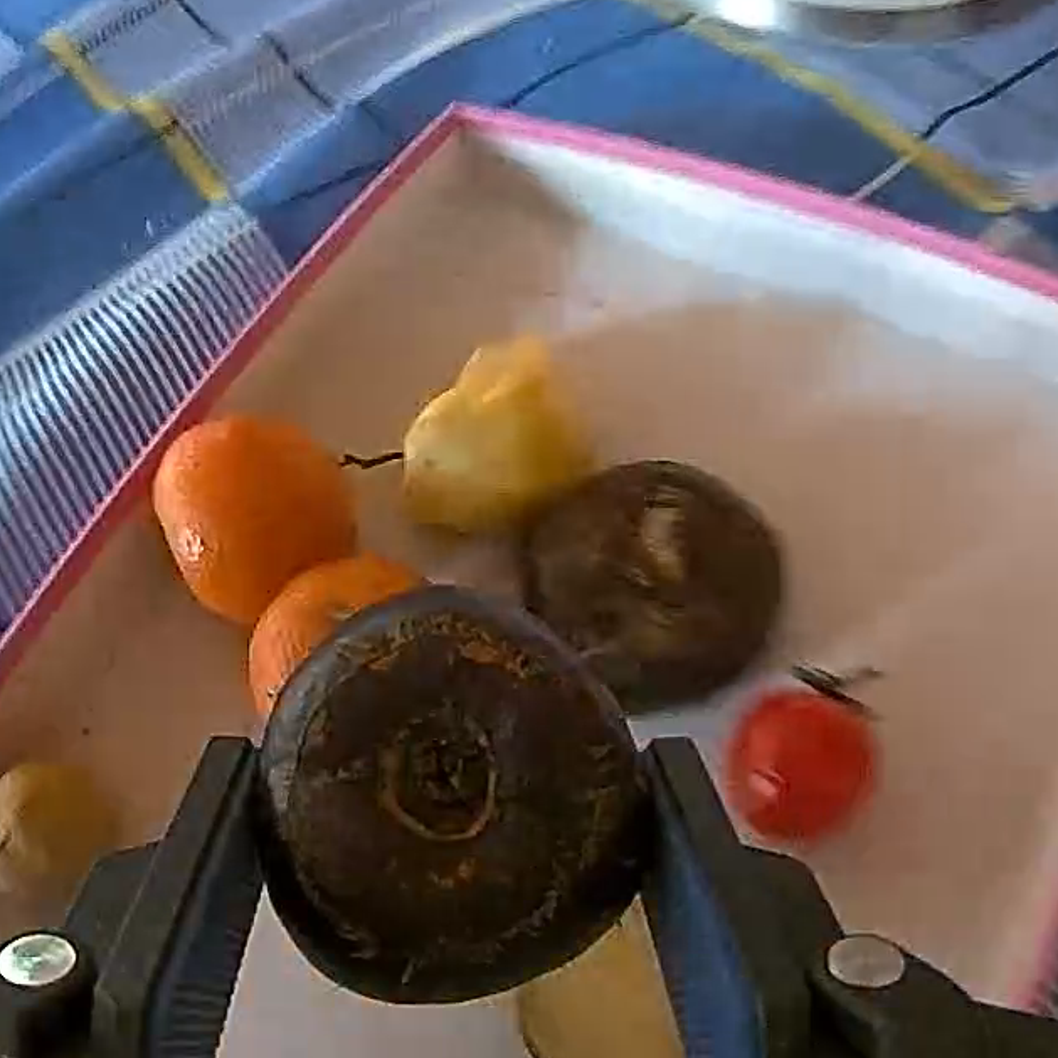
Along the camera's viewing axis, the blue checked cloth is 0.351 metres out.
The direct distance between the blue checked cloth seen at (63, 68) and the dark brown round fruit seen at (454, 826) works out to 0.348 metres.
Side to side, the width of the dark brown round fruit seen at (454, 826) is about 0.041 metres.
As far as I can tell, the dark brown round fruit seen at (454, 826) is 0.103 metres from the camera.
